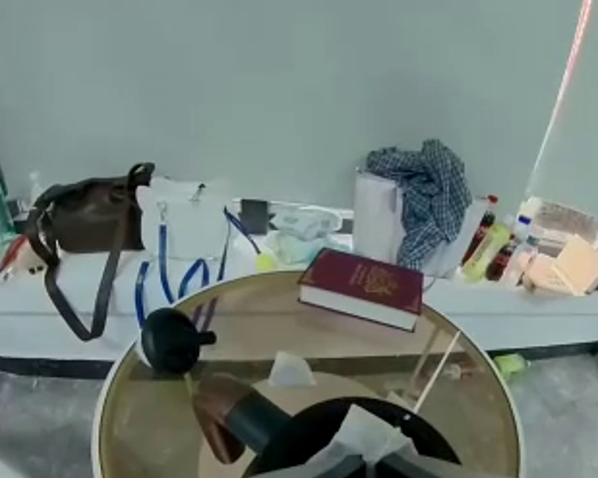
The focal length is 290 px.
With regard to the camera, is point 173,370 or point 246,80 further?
point 246,80

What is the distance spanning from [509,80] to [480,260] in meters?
0.534

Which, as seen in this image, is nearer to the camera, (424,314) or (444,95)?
(424,314)

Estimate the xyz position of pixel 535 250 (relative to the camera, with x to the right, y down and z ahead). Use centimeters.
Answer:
(73.3, -0.1, 74.4)

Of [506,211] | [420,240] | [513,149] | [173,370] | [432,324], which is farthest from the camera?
[506,211]

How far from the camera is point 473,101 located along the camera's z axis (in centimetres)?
70.9

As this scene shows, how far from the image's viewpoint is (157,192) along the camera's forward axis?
720 mm

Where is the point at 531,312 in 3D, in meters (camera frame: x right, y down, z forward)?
(0.813, 0.224, 0.802)

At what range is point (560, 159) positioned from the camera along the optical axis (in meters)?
0.766

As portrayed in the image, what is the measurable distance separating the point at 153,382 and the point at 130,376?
1.46 inches

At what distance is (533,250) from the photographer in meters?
0.742

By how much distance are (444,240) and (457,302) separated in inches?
10.36

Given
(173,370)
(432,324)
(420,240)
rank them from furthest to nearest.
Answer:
(420,240), (432,324), (173,370)

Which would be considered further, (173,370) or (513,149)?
(513,149)

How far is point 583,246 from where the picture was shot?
0.858 metres

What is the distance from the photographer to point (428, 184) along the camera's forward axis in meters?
0.672

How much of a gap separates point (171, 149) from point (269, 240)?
0.358m

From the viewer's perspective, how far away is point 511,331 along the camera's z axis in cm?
84.8

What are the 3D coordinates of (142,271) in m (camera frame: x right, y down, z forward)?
(-0.385, 0.066, 0.703)

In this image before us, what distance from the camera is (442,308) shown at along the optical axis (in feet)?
2.590

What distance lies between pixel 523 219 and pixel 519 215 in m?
0.036

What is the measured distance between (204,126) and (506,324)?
1.118 metres

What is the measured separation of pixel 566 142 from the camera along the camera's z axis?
2.426 feet
